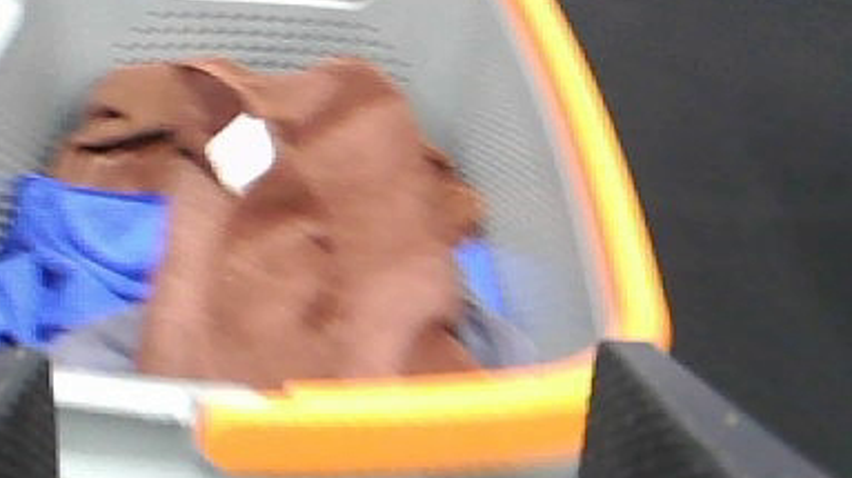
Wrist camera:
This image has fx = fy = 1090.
[request] Point to a blue cloth, then give the depth in cm. Answer in JSON.
[reply] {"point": [63, 259], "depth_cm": 51}
[request] Locate the small white tag and estimate the distance from the camera (cm). Answer in JSON.
[reply] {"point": [241, 154], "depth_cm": 52}
